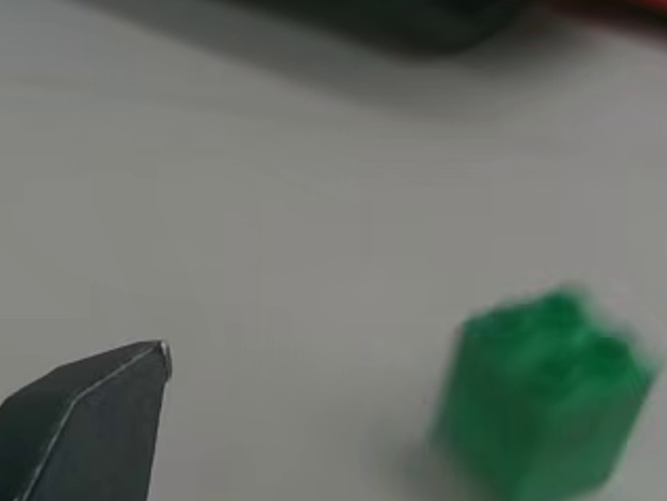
(1) What's the distance to the green cube located at (546, 401) from the camera position? (in millimetres)
Solution: 142 mm
(2) depth from camera for the spot at (131, 388)
(in millimetres)
Solution: 88 mm
(3) Relative to the camera, is the spot at (95, 499) nearer than the spot at (449, 468)? (yes/no)
Solution: yes
(4) the spot at (481, 497) or the spot at (124, 478) nearer to camera
Solution: the spot at (124, 478)
(5) How far off is the spot at (424, 437) from whoever took this picture? (in millimetres)
Solution: 174 mm
